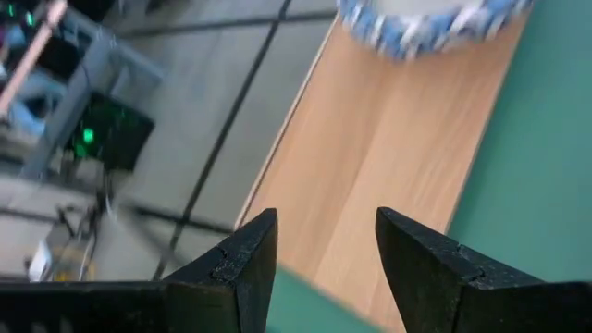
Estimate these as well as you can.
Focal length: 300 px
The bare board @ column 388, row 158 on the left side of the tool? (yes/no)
no
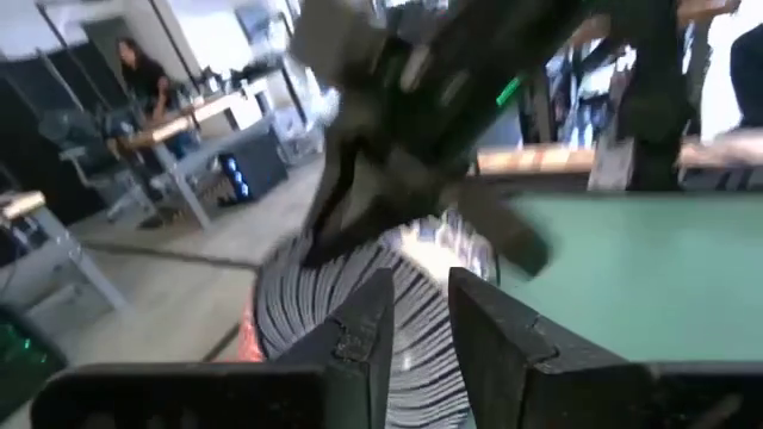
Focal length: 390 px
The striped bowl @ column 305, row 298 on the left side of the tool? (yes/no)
yes
